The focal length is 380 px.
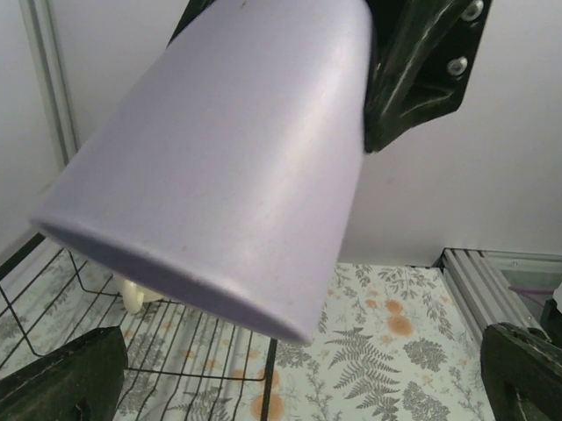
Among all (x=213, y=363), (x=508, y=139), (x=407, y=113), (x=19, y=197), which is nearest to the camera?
(x=407, y=113)

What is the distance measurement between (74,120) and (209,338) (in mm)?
425

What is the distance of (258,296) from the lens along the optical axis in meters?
0.075

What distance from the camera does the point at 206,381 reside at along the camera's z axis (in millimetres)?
494

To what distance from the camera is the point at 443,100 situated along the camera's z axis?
145 mm

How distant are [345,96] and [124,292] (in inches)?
19.25

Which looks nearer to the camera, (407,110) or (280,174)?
(280,174)

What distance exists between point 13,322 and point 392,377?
0.541 m

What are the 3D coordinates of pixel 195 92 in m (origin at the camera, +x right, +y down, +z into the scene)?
(-0.019, -0.026, 0.085)

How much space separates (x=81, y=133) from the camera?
2.155 feet

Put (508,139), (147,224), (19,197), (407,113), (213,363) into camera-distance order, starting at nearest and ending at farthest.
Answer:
(147,224) → (407,113) → (213,363) → (19,197) → (508,139)

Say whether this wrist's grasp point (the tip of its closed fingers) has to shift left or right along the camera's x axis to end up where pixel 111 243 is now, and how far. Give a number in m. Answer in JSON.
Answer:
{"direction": "left", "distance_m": 0.036}

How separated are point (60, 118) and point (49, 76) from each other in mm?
67

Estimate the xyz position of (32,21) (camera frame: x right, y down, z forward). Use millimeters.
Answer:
(-356, -271, 550)

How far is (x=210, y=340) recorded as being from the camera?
0.549m

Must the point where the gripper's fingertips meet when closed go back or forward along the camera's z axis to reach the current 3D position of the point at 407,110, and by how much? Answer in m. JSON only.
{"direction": "forward", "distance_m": 0.036}

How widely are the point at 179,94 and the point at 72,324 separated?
577mm

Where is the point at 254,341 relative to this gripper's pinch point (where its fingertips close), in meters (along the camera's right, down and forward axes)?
(-0.043, 0.156, 0.457)

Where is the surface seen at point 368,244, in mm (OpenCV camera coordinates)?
(180, 70, 778)

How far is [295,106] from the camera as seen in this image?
0.088 meters

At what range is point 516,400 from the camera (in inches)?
3.12

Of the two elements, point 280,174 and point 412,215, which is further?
point 412,215

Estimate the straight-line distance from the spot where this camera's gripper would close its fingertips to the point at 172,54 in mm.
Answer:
82

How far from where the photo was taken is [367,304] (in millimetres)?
635

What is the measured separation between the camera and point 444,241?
0.778 m

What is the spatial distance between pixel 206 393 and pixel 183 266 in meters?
0.473

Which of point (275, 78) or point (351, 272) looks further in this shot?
point (351, 272)
